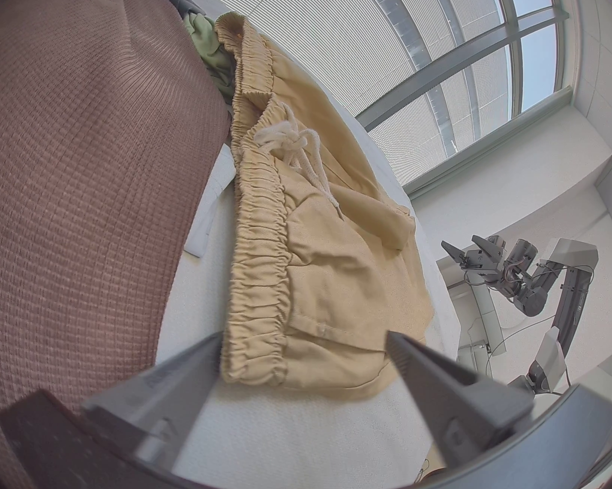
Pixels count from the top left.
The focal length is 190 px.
The spot at pixel column 226, row 100 — depth in centimetres? Round it.
around 15 cm

The spot at pixel column 287, row 73 — depth in centimetres? Round it.
around 14 cm

The spot at pixel column 429, row 202 — depth in centimetres? Round it.
around 191 cm

The spot at pixel column 132, row 193 — depth in centimetres? Round it.
around 5 cm

The spot at pixel column 225, row 289 — depth in centimetres? Round it.
around 9 cm

The spot at pixel column 354, row 196 — depth in centimetres? Round it.
around 21 cm

How long would a straight line from the spot at pixel column 132, row 193 to the spot at pixel column 225, row 289 be in centimetres? Round it.
around 6 cm

How much is the distance from the spot at pixel column 429, row 202 to the spot at pixel column 287, row 73 in centimetres? Round it.
around 228 cm

